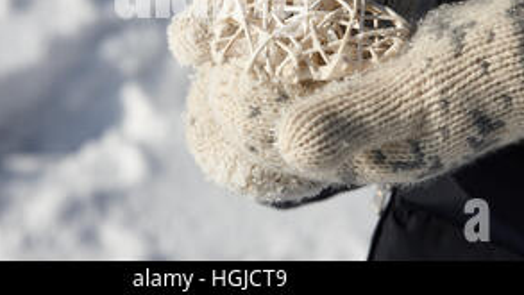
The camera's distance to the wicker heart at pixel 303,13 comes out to 25.7 in.
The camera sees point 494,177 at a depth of 31.6 in.
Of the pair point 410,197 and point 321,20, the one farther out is point 410,197.
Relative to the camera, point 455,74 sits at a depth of 24.3 in.
